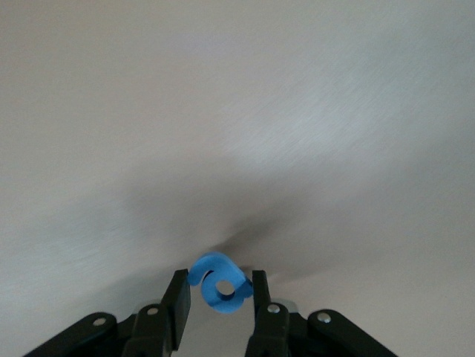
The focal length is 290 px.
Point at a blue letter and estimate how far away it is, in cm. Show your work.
Pixel: (218, 282)
Opposite edges: (197, 259), (242, 304)
Size in the image = √((242 − 197)² + (304 − 259)²) = 64 px
True size ≈ 3.4 cm
Distance = focal length × true size / size in the image = 290 × 3.4 / 64 = 15.4 cm
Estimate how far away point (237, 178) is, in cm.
16.5
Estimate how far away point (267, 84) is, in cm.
16.1
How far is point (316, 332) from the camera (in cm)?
10.3
